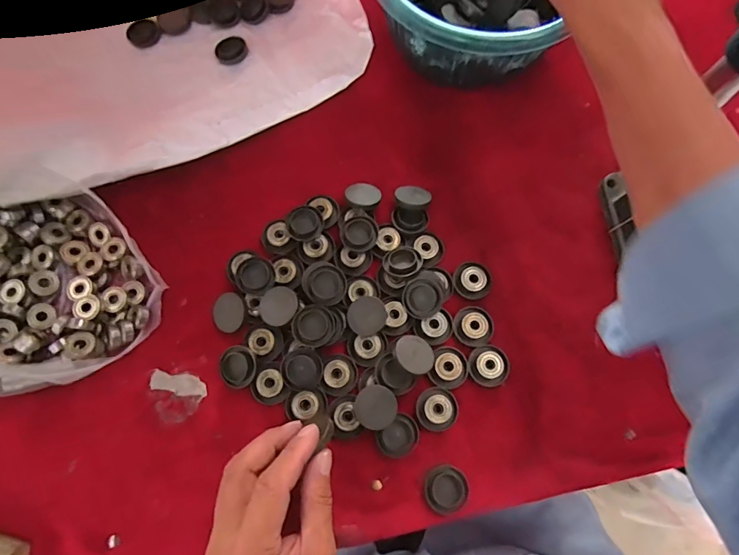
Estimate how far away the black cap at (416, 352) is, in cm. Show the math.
Endpoints: (394, 354), (434, 354)
Actual span ≈ 3.2 cm
Apparent span = 434 - 394 = 40 px
Focal length ≈ 430 px
Depth = focal length · actual span / apparent span = 430 · 3.2 / 40 = 34.4 cm
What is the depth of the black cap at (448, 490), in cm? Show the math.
Endpoints: (446, 465), (446, 515)
Actual span ≈ 3.9 cm
Apparent span = 515 - 465 = 50 px
Depth = focal length · actual span / apparent span = 430 · 3.9 / 50 = 33.5 cm
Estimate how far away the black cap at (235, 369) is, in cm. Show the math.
Endpoints: (238, 345), (238, 389)
Actual span ≈ 3.5 cm
Apparent span = 389 - 345 = 44 px
Depth = focal length · actual span / apparent span = 430 · 3.5 / 44 = 34.2 cm
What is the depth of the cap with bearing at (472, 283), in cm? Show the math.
Endpoints: (453, 281), (491, 281)
Actual span ≈ 3.3 cm
Apparent span = 491 - 453 = 38 px
Depth = focal length · actual span / apparent span = 430 · 3.3 / 38 = 37.3 cm
